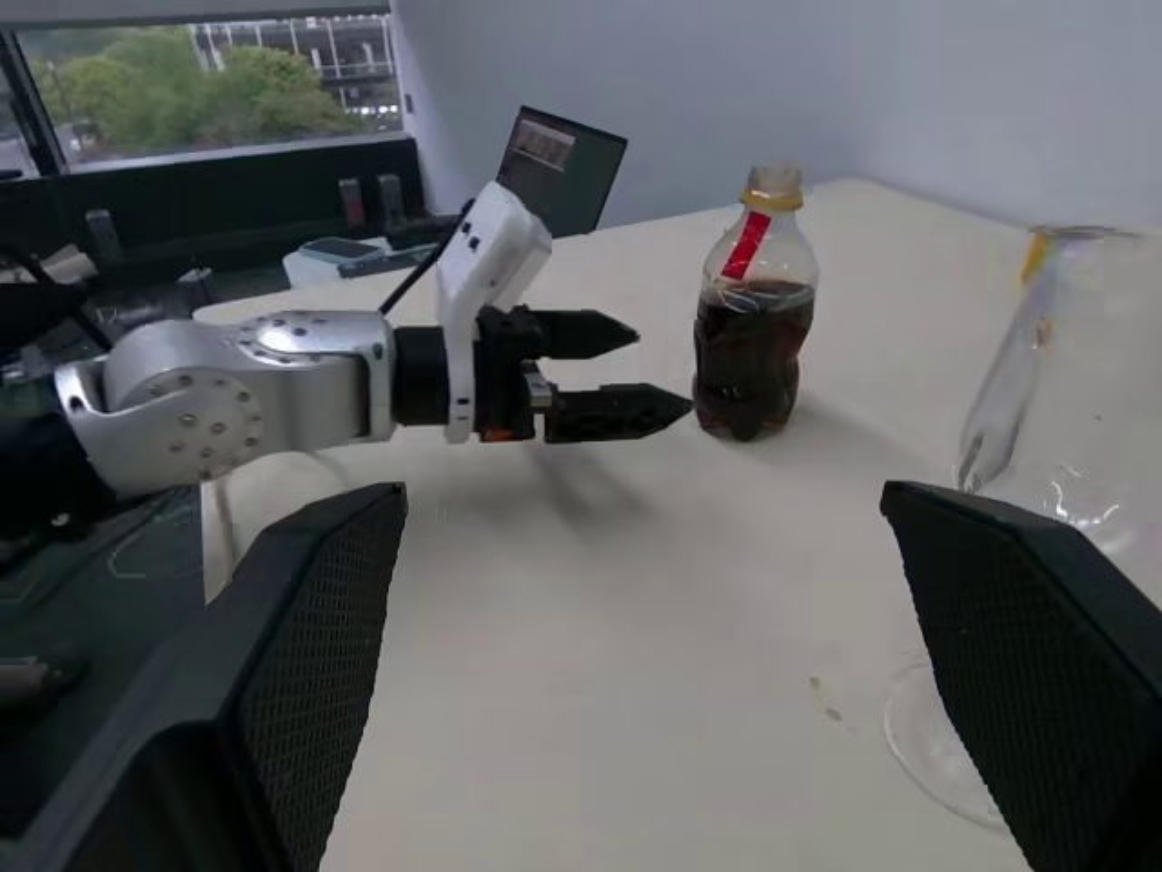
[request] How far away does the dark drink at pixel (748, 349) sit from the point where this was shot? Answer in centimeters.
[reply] 37.7 cm
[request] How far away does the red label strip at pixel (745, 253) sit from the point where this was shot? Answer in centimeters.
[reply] 35.9 cm
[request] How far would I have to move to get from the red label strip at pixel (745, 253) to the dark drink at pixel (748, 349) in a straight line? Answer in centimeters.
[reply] 5.0 cm
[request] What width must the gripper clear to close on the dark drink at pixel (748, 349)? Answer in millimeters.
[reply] 57 mm
